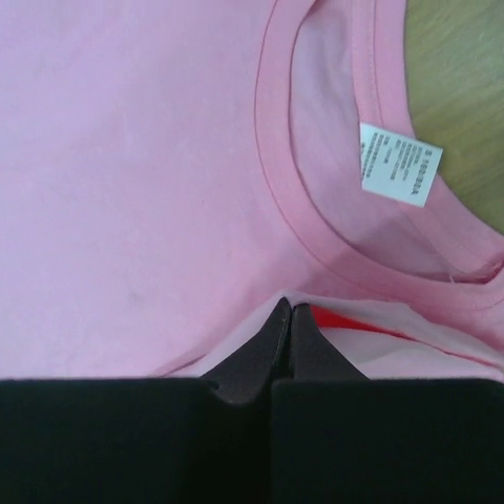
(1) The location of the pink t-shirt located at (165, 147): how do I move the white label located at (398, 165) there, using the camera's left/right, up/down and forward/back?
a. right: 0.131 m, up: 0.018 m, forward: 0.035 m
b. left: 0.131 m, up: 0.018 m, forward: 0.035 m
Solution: b. left: 0.131 m, up: 0.018 m, forward: 0.035 m
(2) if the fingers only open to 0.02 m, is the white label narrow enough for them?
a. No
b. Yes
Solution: a. No
